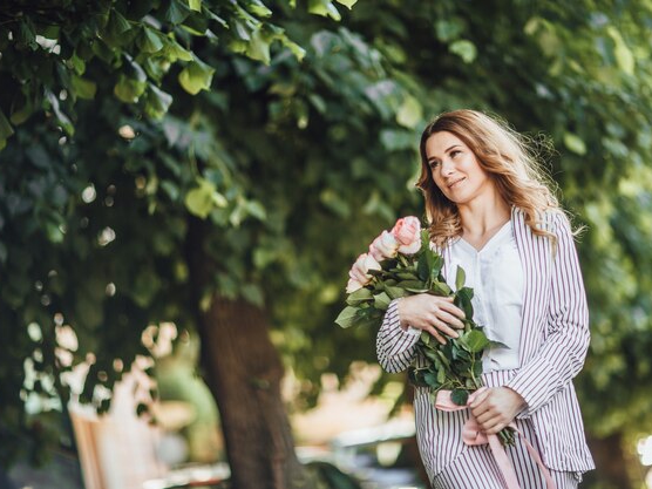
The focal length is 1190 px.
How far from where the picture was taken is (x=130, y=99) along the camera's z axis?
456 cm

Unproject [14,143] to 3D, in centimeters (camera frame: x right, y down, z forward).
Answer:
(-155, -50, 593)

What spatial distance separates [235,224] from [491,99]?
5.79ft

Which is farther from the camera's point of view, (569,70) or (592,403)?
(592,403)

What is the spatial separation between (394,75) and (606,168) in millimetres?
1720

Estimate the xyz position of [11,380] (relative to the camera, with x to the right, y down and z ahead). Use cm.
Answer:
(-179, 77, 678)

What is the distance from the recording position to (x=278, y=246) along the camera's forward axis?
6994mm

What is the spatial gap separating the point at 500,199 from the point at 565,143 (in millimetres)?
3183

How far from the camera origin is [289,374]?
11697 millimetres

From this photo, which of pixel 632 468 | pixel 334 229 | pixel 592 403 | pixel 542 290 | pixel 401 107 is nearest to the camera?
pixel 542 290

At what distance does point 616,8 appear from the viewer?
6797 mm

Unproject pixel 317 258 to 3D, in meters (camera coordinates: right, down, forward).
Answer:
(-0.06, 0.10, 8.15)

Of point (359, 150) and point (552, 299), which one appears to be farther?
point (359, 150)

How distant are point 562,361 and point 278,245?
12.3ft

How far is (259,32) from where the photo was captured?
4579mm

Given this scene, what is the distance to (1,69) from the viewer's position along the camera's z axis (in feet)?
14.7

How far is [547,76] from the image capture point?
272 inches

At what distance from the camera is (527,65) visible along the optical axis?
6.94 metres

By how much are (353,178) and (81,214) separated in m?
1.59

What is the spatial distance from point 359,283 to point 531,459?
2.41ft

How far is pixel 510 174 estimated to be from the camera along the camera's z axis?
3.65 m

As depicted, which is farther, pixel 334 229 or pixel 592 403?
pixel 592 403

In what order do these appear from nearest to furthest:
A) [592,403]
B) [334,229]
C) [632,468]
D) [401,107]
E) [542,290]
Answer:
[542,290] < [401,107] < [334,229] < [592,403] < [632,468]
